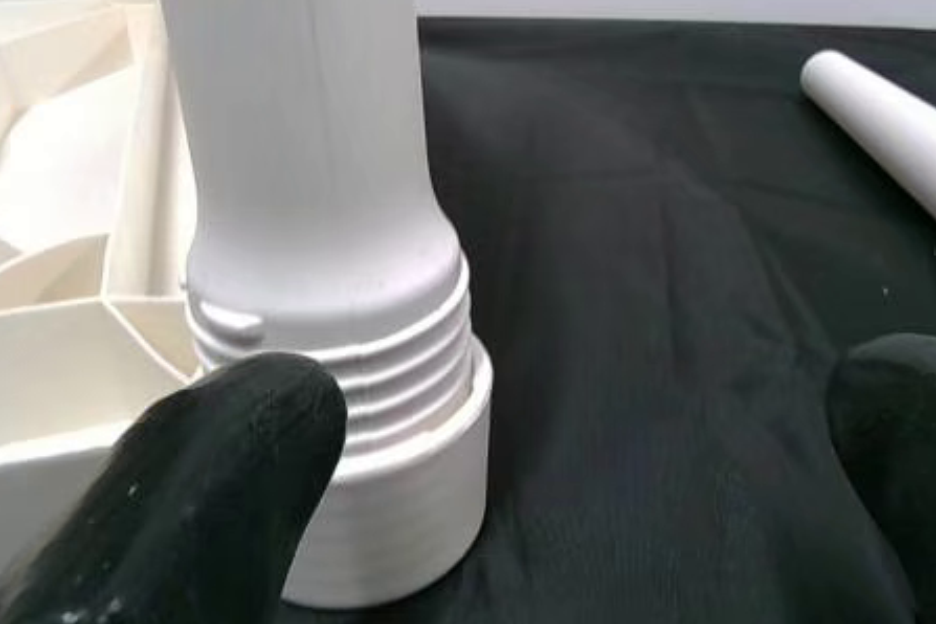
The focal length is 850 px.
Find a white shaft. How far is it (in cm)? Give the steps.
Pixel: (329, 258)
Edge pixels: (199, 211), (428, 174)
Size in pixels = sqrt((428 - 199)**2 + (211 - 174)**2) = 232 px
True size ~ 3.2 cm
Distance from the camera = focal length * true size / size in pixels = 850 * 3.2 / 232 = 11.7 cm
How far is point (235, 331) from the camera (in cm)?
11.6
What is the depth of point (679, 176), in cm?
30.6
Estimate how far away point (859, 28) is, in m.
0.490
